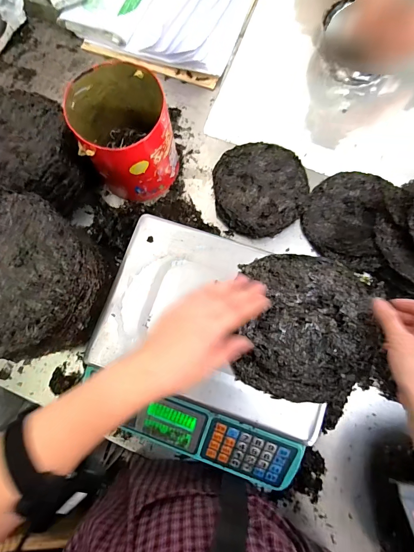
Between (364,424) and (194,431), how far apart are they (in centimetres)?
31.6

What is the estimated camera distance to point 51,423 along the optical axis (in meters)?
0.279

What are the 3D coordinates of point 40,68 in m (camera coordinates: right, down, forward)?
(-0.391, -0.486, 0.781)

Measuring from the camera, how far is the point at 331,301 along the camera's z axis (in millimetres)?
443

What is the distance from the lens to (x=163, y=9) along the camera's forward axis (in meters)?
0.767

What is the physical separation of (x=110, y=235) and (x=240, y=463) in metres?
0.455

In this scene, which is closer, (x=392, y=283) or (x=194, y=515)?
(x=194, y=515)

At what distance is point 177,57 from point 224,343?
0.685 m

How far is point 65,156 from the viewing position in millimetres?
591

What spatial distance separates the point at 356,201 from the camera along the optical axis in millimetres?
647

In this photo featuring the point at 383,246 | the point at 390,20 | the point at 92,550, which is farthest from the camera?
the point at 390,20

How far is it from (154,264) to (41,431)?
263 millimetres

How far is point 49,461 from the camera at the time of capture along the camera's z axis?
0.270 metres

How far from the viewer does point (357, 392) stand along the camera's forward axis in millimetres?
599

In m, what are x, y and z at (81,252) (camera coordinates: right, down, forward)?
(-0.161, -0.031, 0.428)

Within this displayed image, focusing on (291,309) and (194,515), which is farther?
(291,309)

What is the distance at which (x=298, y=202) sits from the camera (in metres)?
0.663

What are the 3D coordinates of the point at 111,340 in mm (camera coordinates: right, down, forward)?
(-133, 89, 462)

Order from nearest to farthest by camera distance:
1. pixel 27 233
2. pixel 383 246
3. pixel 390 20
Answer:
pixel 27 233
pixel 383 246
pixel 390 20

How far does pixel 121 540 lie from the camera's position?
1.164 feet

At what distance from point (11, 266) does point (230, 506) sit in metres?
0.395

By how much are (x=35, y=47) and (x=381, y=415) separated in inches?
42.57
